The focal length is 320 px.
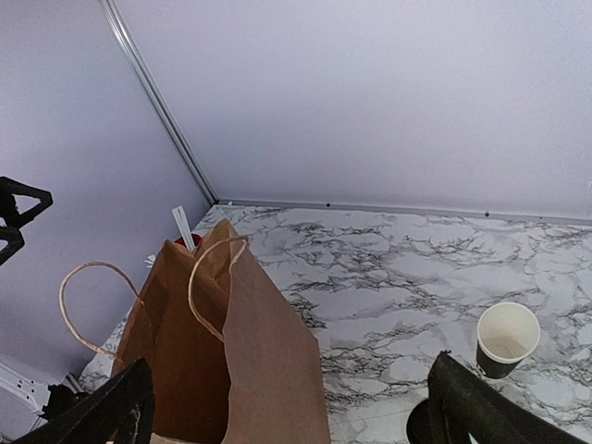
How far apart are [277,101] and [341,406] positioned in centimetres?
63.8

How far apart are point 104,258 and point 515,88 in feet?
3.392

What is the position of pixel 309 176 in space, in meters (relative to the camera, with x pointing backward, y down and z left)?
(-0.827, -0.112, -0.054)

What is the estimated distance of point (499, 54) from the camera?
410 mm

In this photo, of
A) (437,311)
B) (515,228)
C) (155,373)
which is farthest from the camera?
(515,228)

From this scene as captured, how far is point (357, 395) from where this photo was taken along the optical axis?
0.441m

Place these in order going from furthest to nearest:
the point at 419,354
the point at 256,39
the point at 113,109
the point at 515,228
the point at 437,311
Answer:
the point at 113,109 → the point at 256,39 → the point at 515,228 → the point at 437,311 → the point at 419,354

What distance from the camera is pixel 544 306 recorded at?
41.2 centimetres

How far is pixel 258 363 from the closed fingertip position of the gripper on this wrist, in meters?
0.182

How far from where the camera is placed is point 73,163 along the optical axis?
0.694 meters

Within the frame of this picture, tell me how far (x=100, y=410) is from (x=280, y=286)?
623 mm

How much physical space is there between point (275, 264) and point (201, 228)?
0.349 m

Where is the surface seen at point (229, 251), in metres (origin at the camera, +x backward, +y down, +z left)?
(-0.373, 0.038, 0.070)

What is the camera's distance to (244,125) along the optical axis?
2.649 ft

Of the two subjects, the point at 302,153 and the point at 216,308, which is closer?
the point at 216,308

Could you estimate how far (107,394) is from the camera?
67mm

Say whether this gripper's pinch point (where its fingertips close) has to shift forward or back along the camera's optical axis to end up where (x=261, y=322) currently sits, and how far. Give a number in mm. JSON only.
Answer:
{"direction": "forward", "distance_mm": 209}

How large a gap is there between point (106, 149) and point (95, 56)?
0.273 m

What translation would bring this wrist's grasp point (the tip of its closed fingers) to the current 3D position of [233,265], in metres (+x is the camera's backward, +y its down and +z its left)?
(-0.200, -0.009, 0.053)

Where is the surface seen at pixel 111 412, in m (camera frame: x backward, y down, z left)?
(-0.065, 0.051, 0.047)

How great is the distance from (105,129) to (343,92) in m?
0.636

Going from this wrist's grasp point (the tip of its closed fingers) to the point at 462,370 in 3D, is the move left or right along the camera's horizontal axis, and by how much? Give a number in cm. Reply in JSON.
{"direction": "right", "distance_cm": 5.1}

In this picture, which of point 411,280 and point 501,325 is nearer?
point 501,325

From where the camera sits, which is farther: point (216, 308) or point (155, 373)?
point (216, 308)

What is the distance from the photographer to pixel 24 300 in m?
0.583

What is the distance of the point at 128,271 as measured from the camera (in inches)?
33.34

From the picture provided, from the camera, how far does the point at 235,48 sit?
0.652 meters
